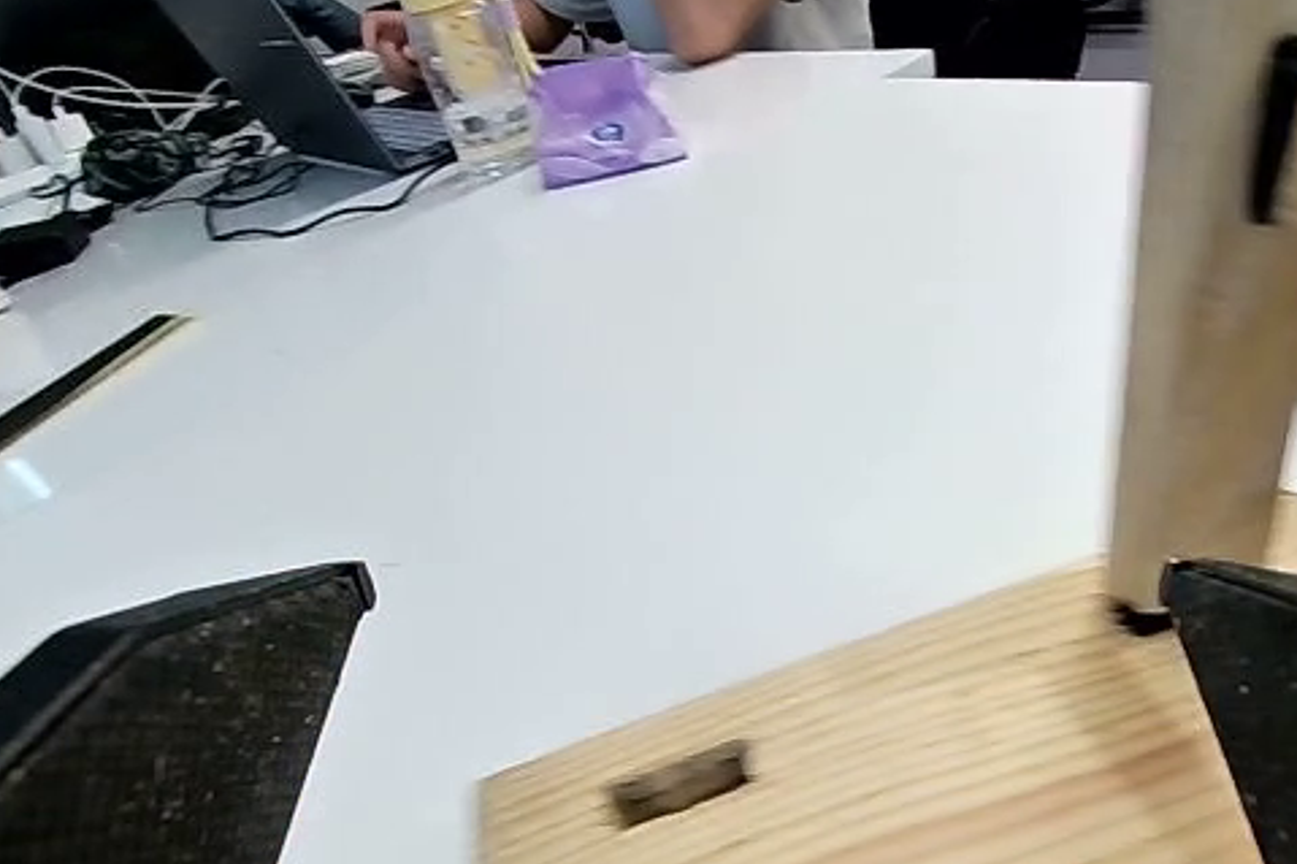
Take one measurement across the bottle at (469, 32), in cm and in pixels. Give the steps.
Actual size ≈ 8.4 cm
Edges: (417, 53), (513, 15)
Apparent size = sqrt((513 - 417)^2 + (53 - 15)^2) = 103 px
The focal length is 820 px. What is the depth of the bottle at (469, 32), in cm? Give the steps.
Distance from the camera = focal length * actual size / apparent size = 820 * 8.4 / 103 = 66.9 cm
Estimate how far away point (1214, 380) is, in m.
0.166
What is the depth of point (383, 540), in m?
0.340
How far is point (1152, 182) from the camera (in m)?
0.153
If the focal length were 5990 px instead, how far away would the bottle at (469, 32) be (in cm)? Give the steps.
Distance from the camera = focal length * actual size / apparent size = 5990 * 8.4 / 103 = 488.5 cm
